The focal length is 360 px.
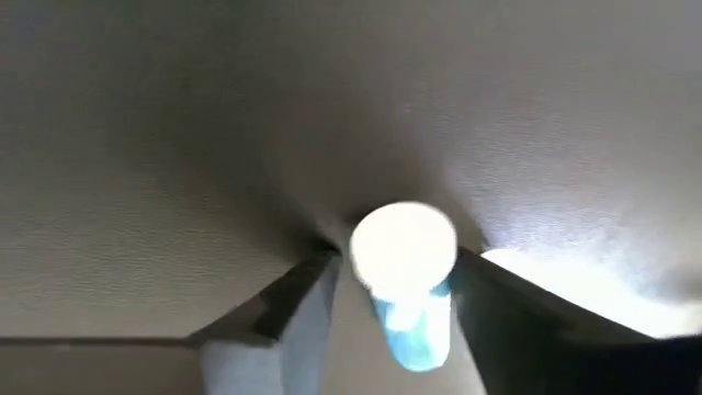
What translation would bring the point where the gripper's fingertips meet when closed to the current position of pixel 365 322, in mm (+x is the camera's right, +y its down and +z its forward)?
(-6, 19, 3)

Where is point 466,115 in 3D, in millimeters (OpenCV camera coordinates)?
(25, -19, 80)

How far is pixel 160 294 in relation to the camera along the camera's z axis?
87 mm

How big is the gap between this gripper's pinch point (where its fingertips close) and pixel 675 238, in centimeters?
11.9

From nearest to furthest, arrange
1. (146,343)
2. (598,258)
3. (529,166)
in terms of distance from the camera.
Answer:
(146,343) < (529,166) < (598,258)

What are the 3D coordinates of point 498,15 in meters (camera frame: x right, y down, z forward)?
(0.029, -0.037, 0.070)

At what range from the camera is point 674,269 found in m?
0.15

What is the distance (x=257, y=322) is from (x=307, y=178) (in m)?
0.03

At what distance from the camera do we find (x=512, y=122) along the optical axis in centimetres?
8.3

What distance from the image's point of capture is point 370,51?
0.222 ft

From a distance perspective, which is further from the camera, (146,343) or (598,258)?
(598,258)

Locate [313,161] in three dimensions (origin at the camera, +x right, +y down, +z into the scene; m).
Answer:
(-0.009, -0.009, 0.077)

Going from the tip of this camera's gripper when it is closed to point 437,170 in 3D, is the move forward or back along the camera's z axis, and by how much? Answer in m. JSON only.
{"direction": "back", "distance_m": 0.023}

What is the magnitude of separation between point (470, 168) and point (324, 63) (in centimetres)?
4.4

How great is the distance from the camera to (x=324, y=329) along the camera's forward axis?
9.3 cm

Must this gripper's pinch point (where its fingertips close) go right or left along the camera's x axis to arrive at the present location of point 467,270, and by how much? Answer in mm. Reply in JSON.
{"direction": "right", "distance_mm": 18}

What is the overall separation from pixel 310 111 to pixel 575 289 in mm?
125

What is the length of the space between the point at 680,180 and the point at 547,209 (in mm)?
53

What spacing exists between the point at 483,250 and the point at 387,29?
2.76 inches

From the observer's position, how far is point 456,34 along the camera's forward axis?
0.07 metres

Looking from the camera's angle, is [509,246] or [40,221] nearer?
[40,221]

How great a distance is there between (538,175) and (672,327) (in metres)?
0.17

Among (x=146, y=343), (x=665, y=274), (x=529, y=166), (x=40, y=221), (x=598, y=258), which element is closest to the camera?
(x=146, y=343)

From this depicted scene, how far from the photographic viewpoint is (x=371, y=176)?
0.272 feet

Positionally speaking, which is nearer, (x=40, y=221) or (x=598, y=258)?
(x=40, y=221)

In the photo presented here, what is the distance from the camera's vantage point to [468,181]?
90 millimetres

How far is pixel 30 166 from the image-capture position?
2.52 inches
